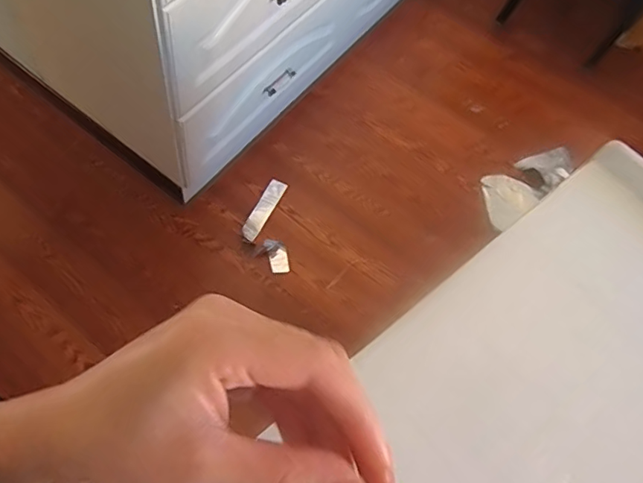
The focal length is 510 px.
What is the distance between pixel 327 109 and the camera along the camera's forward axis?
66.60 inches

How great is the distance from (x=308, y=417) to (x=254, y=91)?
4.155 ft

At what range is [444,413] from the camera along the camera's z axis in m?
0.654

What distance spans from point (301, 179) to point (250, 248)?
288 millimetres

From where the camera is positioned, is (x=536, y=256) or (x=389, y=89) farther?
(x=389, y=89)

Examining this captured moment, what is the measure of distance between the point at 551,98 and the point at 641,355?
4.459 ft

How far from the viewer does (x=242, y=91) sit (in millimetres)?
1298

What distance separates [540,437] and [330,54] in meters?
1.364

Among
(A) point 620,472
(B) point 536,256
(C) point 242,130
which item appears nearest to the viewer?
(A) point 620,472

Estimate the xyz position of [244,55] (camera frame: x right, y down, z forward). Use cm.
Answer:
(-18.8, -45.1, 119.5)

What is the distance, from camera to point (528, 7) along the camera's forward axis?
1.901 meters

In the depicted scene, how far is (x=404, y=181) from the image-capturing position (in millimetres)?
1649

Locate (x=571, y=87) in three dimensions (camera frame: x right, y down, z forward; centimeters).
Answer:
(87.5, -55.1, 188.6)

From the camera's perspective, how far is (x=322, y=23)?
1.479 metres

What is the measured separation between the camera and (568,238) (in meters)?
0.757

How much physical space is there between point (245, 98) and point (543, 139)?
1.027 meters

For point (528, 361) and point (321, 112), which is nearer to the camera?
point (528, 361)

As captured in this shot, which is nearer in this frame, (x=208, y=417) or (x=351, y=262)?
(x=208, y=417)

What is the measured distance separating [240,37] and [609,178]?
79.3 centimetres

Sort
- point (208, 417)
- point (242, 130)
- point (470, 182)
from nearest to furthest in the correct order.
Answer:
1. point (208, 417)
2. point (242, 130)
3. point (470, 182)

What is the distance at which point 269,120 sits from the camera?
1.588 m

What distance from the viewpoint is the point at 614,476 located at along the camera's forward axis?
0.633 meters

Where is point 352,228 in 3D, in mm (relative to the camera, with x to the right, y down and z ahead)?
(87, -43, 1548)
